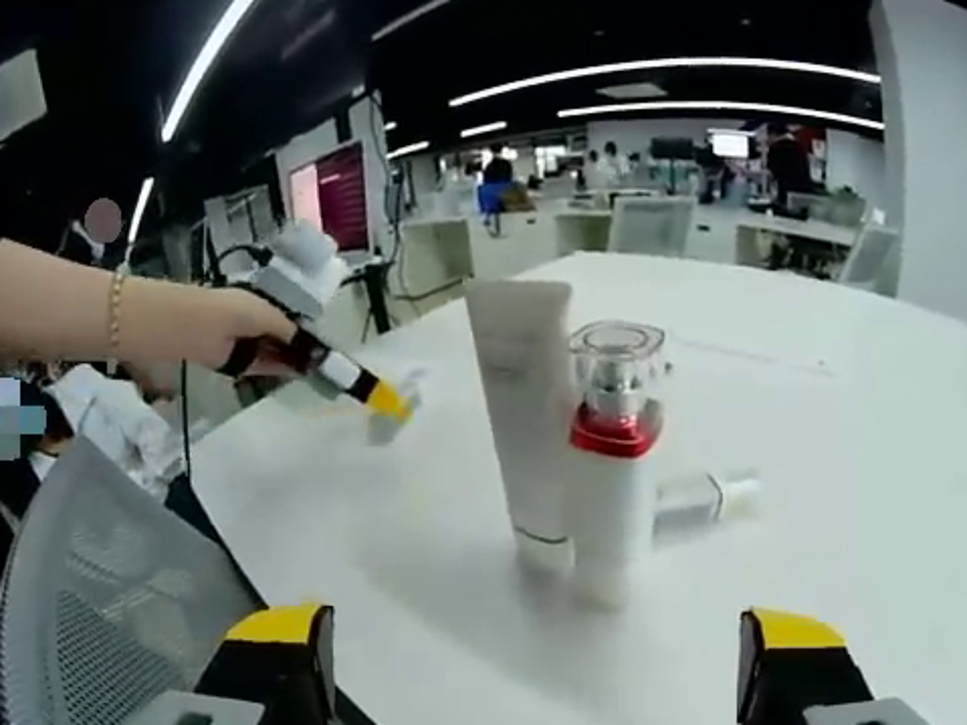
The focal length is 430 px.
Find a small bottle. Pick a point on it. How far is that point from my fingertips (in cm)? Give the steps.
Where the fingertips would meet: pixel (556, 588), depth ≈ 12.8 cm
Small bottle: pixel (608, 491), depth ≈ 19.3 cm
Forward = object depth - fingertip depth = 19.3 - 12.8 = 6.5 cm
Right of the fingertips ≈ 2.9 cm
Down from the fingertips ≈ -2.0 cm
Total distance = √(forward² + right² + down²) = √(6.5² + 2.9² + (-2.0)²) = 7.4 cm
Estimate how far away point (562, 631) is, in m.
0.235
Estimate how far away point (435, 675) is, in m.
0.214
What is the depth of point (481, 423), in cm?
45.2
